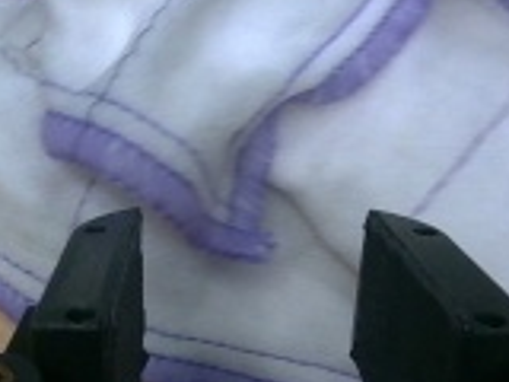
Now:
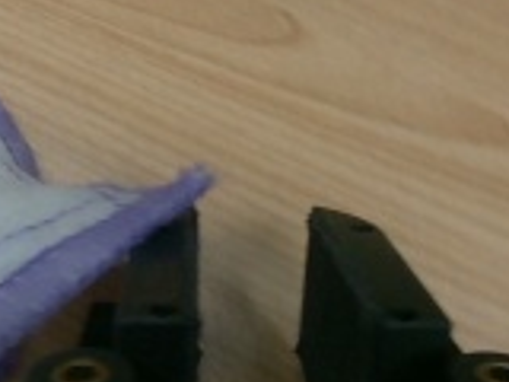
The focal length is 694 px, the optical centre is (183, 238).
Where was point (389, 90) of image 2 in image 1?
out of view
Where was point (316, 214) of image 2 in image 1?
on the gripper
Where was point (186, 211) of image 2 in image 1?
on the gripper
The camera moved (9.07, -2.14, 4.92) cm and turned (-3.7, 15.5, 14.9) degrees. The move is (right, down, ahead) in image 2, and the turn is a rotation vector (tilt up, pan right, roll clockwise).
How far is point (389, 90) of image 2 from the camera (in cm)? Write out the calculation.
Same point in image 1: out of view, so can't triangulate
Estimated depth: about 14.3 cm
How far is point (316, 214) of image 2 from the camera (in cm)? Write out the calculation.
Same point in image 1: it moves with the camera, so can't triangulate
Estimated depth: about 9.5 cm
